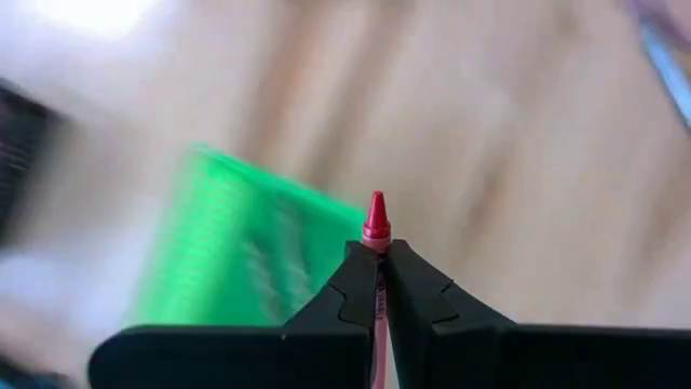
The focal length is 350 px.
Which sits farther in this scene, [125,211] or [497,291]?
[125,211]

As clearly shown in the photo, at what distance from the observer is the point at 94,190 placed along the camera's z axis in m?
0.28

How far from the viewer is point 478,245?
228 millimetres

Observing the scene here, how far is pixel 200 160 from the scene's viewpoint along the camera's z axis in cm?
26.1

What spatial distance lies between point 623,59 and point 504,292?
165mm

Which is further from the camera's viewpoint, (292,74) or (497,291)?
(292,74)

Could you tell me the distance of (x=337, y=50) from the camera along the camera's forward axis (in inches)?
9.76

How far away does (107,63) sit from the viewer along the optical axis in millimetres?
278

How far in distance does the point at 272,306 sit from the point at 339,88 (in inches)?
6.35

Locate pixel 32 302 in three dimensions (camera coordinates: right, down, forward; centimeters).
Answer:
(-25.6, 8.5, 28.1)

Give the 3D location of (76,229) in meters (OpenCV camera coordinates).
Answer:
(-0.217, 0.026, 0.277)

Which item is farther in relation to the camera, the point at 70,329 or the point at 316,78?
the point at 70,329

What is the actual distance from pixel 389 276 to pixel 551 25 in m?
0.23

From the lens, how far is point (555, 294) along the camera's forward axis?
0.721ft

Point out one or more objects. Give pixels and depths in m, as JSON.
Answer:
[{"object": "red crayon", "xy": [376, 220], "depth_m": 0.098}]

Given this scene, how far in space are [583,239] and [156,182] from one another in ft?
0.99

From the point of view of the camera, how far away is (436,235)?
0.764ft

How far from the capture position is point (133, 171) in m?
0.27
